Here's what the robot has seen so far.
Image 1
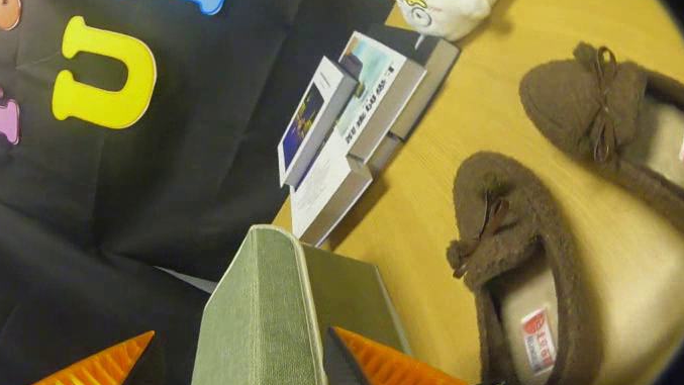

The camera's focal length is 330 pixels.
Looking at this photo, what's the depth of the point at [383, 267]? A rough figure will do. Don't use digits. Forty centimetres.
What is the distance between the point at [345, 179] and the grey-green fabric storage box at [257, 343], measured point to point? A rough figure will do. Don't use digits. Twenty-seven centimetres.
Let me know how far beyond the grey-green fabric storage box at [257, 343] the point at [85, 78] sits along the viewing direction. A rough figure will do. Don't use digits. Forty-two centimetres.
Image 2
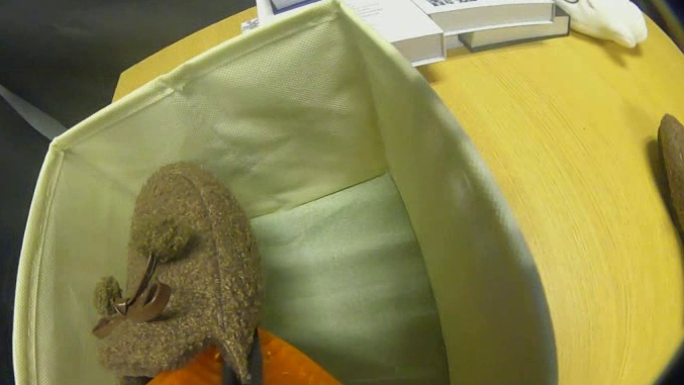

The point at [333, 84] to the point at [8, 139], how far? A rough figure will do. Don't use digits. Eighty centimetres.
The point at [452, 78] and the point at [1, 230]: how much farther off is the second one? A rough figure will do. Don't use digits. Thirteen centimetres.
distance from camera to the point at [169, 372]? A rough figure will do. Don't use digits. Nine centimetres.
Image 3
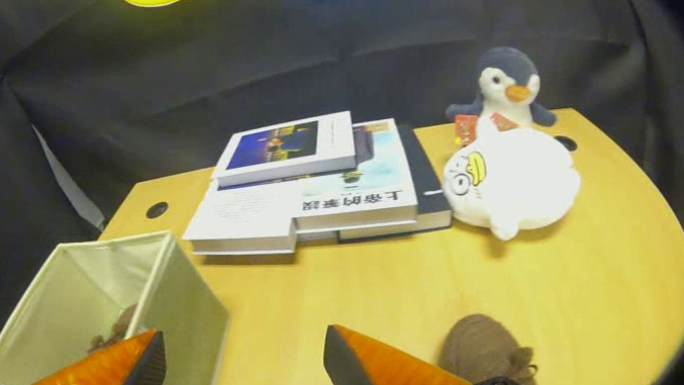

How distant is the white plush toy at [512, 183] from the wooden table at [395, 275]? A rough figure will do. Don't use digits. Twenty centimetres.
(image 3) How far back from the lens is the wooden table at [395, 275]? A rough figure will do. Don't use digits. Forty centimetres.
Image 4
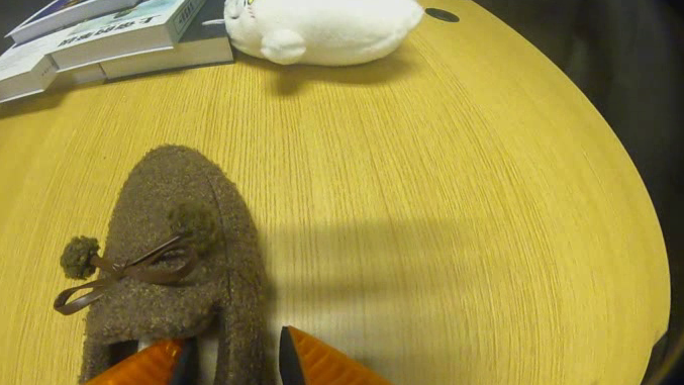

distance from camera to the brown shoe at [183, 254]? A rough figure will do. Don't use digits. Twelve centimetres.
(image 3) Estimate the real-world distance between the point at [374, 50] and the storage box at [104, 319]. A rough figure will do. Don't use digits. Seventy-eight centimetres.
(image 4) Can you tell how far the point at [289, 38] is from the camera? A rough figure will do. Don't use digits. Twenty-five centimetres.
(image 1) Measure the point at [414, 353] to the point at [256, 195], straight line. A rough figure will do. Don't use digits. Seventy-four centimetres.
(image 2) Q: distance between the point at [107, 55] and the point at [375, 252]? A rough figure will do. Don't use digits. Seventy-one centimetres.
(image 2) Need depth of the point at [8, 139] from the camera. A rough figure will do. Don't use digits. Forty-six centimetres.
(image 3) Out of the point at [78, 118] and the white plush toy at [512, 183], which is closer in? The white plush toy at [512, 183].
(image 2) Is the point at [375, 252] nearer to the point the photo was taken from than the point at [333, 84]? No.
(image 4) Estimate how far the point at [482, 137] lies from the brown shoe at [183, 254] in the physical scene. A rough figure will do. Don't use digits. Twenty-six centimetres.
